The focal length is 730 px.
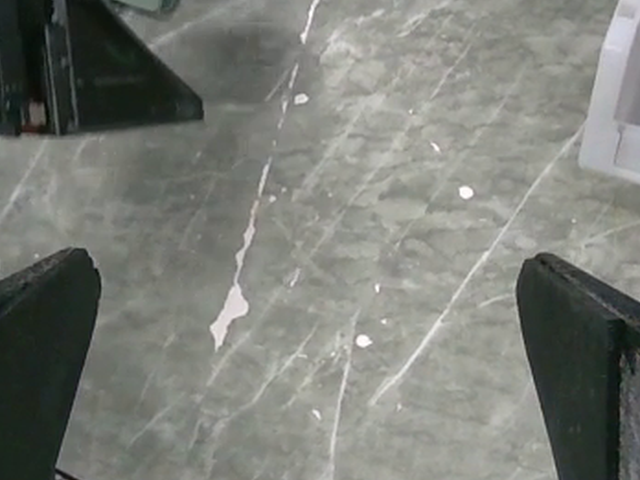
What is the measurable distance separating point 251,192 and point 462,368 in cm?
15.5

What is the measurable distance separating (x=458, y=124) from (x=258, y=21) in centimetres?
14.3

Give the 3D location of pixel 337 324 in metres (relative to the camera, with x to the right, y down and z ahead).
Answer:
(0.009, 0.045, 0.394)

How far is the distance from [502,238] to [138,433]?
0.787 feet

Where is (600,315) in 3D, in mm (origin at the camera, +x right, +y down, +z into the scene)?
(40, 11, 104)

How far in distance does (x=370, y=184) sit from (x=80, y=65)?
0.162 m

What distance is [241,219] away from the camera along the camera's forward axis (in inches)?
16.68

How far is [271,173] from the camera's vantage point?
419 millimetres

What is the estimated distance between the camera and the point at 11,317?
11.4cm

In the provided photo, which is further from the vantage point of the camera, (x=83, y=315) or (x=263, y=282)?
(x=263, y=282)

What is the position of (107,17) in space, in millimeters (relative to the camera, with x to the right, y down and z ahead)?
(-98, -102, 326)

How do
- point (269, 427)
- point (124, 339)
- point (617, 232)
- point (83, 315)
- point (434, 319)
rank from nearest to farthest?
point (83, 315), point (617, 232), point (434, 319), point (269, 427), point (124, 339)

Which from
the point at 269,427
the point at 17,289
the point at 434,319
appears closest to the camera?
the point at 17,289

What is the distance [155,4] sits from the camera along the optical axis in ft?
1.514

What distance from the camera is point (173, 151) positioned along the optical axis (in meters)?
0.447

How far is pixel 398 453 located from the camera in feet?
1.229

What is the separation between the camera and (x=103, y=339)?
0.452m

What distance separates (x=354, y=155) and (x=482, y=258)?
3.58 inches

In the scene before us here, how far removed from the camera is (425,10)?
1.285 ft

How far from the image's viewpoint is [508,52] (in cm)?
37.2

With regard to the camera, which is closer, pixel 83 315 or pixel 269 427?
pixel 83 315

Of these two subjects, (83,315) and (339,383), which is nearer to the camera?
(83,315)

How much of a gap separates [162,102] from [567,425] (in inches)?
11.22
